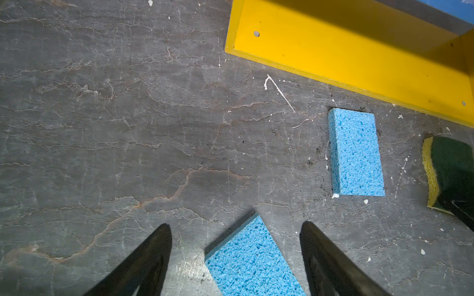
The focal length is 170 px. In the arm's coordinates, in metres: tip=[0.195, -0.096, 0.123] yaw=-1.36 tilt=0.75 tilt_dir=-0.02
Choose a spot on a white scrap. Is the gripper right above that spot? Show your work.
White scrap: at (269, 77)
Spot straight below the gripper: (214, 210)
Offset right in the picture ~ 0.079 m
Offset up in the picture ~ 0.181 m
Picture right, in the arm's axes = (cos(yaw), sin(yaw)) = (cos(-1.36), sin(-1.36)) = (0.209, -0.978)
Picture up, in the arm's axes = (-sin(yaw), cos(yaw)) = (0.978, 0.209)
Move = offset right * picture right + offset up * picture up = 0.079 * (0.209, -0.978) + 0.181 * (0.978, 0.209) = (0.194, -0.039) m
Target = tip + move = (0.195, -0.096) + (0.194, -0.039) = (0.389, -0.135) m
Length of the move = sqrt(0.194**2 + (-0.039)**2) = 0.198 m
Lined up (within 0.02 m)? 0.198 >= 0.02, so no
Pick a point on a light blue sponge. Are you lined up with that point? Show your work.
Light blue sponge: at (246, 263)
Spot straight below the gripper: (214, 210)
Offset right in the picture ~ 0.035 m
Offset up in the picture ~ -0.051 m
Picture right, in the arm's axes = (cos(yaw), sin(yaw)) = (cos(-1.36), sin(-1.36)) = (0.209, -0.978)
Picture up, in the arm's axes = (-sin(yaw), cos(yaw)) = (0.978, 0.209)
Move = offset right * picture right + offset up * picture up = 0.035 * (0.209, -0.978) + (-0.051) * (0.978, 0.209) = (-0.043, -0.045) m
Target = tip + move = (0.195, -0.096) + (-0.043, -0.045) = (0.152, -0.141) m
Length of the move = sqrt((-0.043)**2 + (-0.045)**2) = 0.062 m
Lined up (within 0.02 m)? 0.062 >= 0.02, so no
